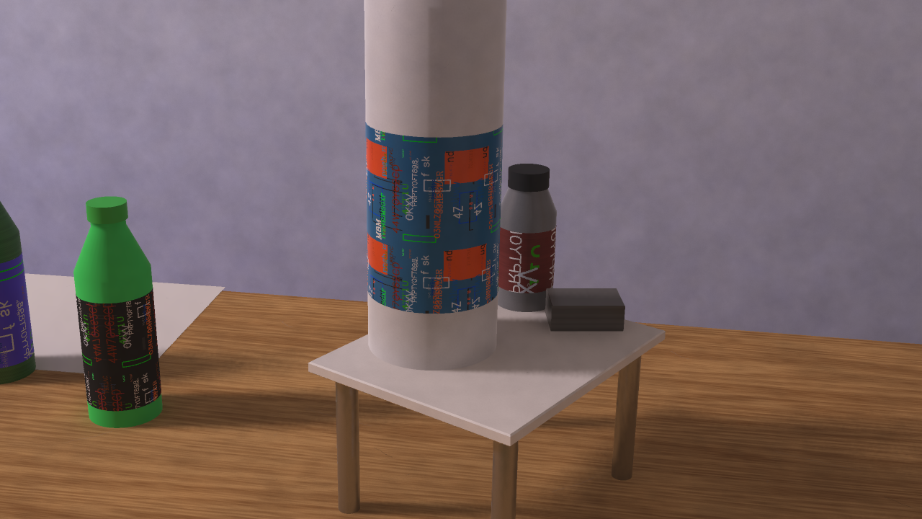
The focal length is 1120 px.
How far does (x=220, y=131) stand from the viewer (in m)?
1.459

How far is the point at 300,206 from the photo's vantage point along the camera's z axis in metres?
1.476

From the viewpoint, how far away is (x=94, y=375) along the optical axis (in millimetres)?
872

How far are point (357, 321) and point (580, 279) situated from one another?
17.28 inches

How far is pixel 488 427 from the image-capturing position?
25.84 inches

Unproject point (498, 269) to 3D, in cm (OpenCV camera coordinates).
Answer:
(2.5, 0.6, 74.2)

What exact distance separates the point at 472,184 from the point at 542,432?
0.276 meters

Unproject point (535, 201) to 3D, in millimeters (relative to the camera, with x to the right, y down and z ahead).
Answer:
(53, -42, 800)

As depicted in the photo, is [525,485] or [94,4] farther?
[94,4]

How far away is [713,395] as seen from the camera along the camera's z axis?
37.62 inches

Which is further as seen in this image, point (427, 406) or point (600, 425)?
point (600, 425)

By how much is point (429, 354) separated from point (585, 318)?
12.8cm

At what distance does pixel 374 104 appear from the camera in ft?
2.254

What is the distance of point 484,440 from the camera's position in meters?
0.874

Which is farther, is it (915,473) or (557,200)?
(557,200)

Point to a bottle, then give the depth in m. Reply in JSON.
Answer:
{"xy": [526, 239], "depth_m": 0.804}

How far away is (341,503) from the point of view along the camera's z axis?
773 millimetres

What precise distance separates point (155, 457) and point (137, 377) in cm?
7.0
